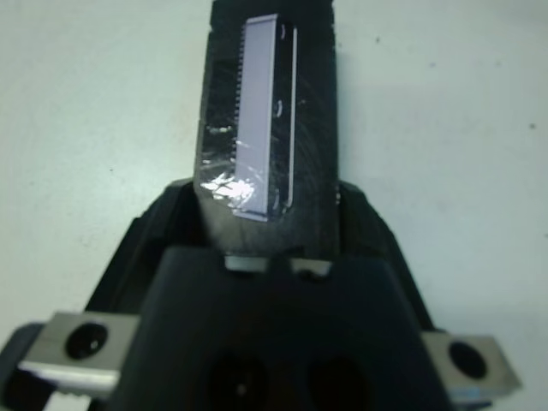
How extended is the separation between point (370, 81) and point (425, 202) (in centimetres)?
7.5

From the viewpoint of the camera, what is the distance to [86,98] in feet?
0.468

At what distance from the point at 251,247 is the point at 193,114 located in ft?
0.299

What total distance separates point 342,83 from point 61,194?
6.51 inches

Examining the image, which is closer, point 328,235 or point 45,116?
point 328,235

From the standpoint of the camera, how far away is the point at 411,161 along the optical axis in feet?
0.448

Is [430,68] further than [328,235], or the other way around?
[430,68]

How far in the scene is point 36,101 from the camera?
14.2cm

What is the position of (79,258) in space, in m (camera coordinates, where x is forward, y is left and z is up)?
(0.124, 0.090, -0.025)

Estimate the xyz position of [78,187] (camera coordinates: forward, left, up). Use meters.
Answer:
(0.132, 0.096, 0.011)

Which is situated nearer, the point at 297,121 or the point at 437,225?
the point at 297,121

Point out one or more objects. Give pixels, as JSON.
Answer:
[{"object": "lid", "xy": [266, 112]}]

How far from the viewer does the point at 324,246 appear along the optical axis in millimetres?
88

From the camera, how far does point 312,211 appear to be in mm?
92

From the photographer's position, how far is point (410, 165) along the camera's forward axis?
13.6 centimetres

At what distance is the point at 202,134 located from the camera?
10.7cm

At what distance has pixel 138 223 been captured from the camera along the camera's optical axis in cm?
8.3

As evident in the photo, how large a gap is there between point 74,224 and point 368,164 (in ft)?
0.512
